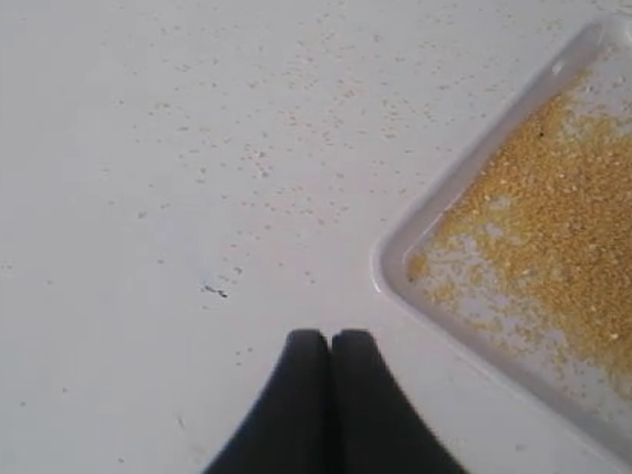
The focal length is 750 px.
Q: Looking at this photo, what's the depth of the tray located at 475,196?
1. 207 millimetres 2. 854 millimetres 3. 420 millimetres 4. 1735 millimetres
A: 3.
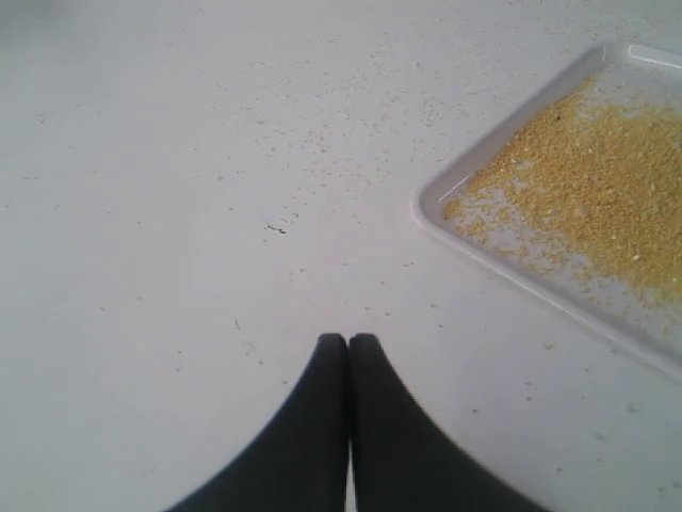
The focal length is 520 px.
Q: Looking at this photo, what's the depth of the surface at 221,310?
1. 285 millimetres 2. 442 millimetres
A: 1.
